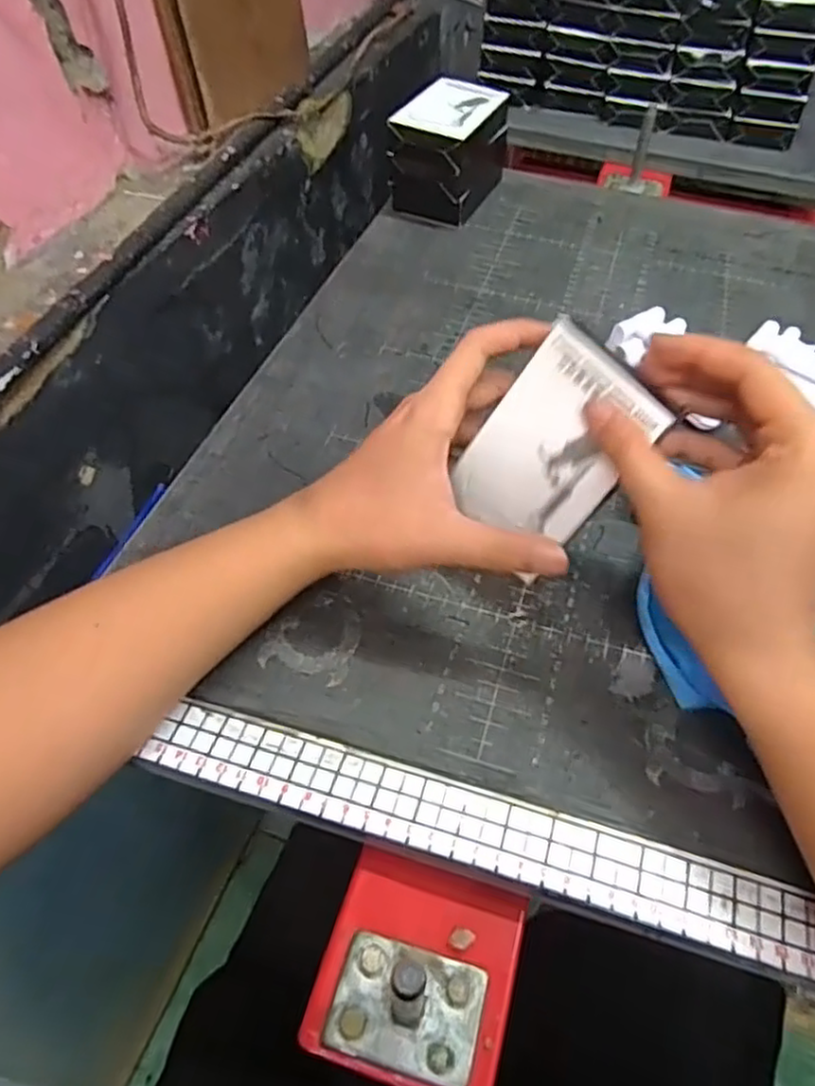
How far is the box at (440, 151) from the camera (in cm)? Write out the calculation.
Opposite edges: (448, 77), (448, 225)
Actual size ~ 13.6 cm
Size in the image = 225 - 77 = 148 px
Focal length ~ 680 px
Distance from the camera = focal length * actual size / size in the image = 680 * 13.6 / 148 = 62.5 cm
